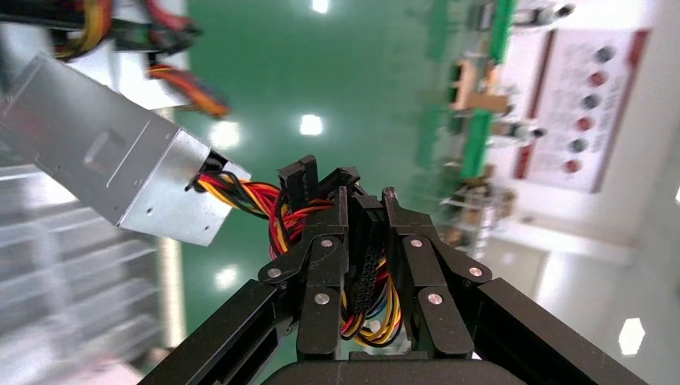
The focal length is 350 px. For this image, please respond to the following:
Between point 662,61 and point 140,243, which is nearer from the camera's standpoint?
point 140,243

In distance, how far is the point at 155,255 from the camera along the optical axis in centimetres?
61.5

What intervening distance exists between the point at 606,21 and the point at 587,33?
252 mm

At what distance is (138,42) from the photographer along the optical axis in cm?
38.0

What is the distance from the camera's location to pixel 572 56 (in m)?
5.31

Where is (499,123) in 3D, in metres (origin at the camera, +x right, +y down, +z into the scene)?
(2.422, -1.132, 5.381)

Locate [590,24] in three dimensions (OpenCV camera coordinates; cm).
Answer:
(366.0, -253.5, 510.3)

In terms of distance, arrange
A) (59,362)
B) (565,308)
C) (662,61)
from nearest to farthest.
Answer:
(59,362) → (662,61) → (565,308)

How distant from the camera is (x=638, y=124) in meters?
5.18

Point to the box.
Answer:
(105, 152)

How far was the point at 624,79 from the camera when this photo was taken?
16.813 ft

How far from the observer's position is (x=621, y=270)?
5.78 m

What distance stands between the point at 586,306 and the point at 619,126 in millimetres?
3156

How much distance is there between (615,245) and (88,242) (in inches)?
283.08

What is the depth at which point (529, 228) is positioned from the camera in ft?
20.43

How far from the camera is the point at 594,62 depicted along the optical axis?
5.23 meters

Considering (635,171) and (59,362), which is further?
(635,171)

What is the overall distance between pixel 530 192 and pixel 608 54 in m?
2.34
